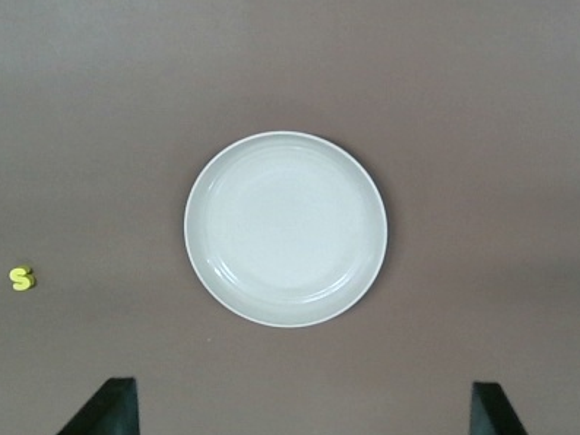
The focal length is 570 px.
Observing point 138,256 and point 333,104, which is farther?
point 138,256

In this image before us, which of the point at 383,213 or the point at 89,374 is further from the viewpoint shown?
the point at 89,374

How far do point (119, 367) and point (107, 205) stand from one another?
0.18m

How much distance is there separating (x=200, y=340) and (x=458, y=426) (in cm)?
29.5

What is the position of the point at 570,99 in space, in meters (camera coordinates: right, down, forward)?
(0.269, -0.113, 0.512)

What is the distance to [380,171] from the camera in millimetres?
554

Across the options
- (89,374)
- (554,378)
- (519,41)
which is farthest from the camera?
(89,374)

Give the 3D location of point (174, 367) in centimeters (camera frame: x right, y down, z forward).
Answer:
(-12.4, 16.2, 63.9)

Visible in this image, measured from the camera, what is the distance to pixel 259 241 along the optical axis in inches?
22.92

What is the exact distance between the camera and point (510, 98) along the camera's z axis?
1.704ft

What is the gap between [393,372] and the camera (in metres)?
0.61

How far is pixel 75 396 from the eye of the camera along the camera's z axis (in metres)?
0.67

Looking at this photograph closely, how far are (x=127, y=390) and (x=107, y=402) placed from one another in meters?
0.01

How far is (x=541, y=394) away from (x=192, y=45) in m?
0.51

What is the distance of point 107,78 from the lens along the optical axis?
56.8 cm

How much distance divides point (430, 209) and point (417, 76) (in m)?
0.13

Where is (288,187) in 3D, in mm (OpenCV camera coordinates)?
(0, -30, 565)

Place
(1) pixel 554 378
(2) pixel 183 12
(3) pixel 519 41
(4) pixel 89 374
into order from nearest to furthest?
(3) pixel 519 41
(2) pixel 183 12
(1) pixel 554 378
(4) pixel 89 374

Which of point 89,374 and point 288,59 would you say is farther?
point 89,374

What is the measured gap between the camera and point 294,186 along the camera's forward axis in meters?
0.56

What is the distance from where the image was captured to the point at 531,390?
23.23 inches

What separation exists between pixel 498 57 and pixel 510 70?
0.056ft

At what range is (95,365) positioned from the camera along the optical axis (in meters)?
0.65
